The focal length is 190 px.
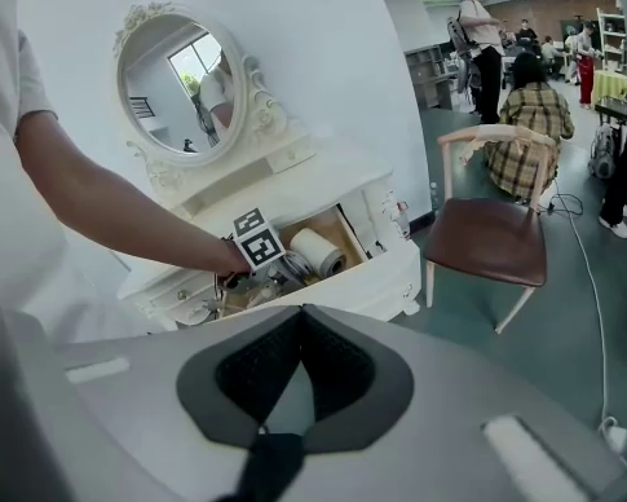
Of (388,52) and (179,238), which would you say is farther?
(388,52)

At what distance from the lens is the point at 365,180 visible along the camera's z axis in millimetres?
414

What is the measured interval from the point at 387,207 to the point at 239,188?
52.5cm

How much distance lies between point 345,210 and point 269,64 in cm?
58.3

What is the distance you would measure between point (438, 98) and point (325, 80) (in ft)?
12.342

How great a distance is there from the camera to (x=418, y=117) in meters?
0.711

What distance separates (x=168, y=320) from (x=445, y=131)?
3330mm

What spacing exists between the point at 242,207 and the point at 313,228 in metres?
0.233

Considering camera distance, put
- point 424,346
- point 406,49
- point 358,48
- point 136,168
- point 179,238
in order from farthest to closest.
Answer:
point 406,49 → point 136,168 → point 358,48 → point 179,238 → point 424,346

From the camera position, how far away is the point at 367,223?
1.750 ft

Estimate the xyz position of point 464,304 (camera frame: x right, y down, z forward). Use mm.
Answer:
(705, 276, 804)

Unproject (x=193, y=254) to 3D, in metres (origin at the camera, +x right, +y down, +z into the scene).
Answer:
(-0.192, 0.011, 0.285)

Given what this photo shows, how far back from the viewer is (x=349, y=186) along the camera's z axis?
418 millimetres

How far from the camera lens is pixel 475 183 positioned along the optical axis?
4.329 ft

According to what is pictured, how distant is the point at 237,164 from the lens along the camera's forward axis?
0.636 m

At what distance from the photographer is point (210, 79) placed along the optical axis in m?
0.495

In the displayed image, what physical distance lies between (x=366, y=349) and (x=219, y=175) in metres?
0.748

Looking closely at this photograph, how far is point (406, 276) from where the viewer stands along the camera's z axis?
0.295 meters

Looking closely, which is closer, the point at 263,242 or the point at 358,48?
the point at 263,242

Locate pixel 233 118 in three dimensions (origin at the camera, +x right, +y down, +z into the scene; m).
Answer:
(-0.297, -0.479, 0.579)

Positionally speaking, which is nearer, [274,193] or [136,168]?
[274,193]

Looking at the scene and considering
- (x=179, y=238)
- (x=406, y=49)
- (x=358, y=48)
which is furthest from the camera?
(x=406, y=49)

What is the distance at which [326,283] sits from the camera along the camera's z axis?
0.310 metres
